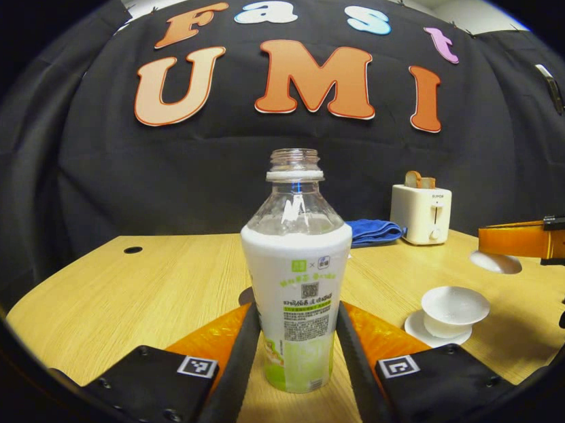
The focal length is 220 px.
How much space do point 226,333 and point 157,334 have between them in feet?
0.587

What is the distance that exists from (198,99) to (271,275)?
0.626 metres

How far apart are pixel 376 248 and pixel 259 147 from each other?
1.415 feet

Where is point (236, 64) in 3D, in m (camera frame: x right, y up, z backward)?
(-0.145, 0.493, -0.491)

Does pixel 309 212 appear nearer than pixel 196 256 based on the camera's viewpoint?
Yes

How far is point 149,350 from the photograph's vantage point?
2.55 inches

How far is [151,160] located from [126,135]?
5.82 inches

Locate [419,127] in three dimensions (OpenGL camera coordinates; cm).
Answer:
(47.1, 33.7, -59.2)

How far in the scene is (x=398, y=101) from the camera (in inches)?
21.86

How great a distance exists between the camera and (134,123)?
0.509 meters

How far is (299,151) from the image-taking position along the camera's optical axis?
4.04 inches

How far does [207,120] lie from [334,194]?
0.452 meters

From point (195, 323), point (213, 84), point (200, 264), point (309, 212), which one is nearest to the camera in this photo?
point (309, 212)

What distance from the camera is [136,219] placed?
1.953 ft

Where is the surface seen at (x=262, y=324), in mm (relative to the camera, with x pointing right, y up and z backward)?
(-13, -79, -117)

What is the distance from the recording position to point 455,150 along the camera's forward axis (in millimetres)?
629

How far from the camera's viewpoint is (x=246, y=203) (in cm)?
63.1

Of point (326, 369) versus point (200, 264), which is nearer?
point (326, 369)

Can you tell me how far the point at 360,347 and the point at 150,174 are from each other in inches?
26.72

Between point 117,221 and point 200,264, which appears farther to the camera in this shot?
point 117,221

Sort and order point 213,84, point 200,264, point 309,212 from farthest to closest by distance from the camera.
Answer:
point 213,84 > point 200,264 > point 309,212

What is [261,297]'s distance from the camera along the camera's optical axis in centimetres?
10.7

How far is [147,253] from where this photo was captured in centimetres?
45.7
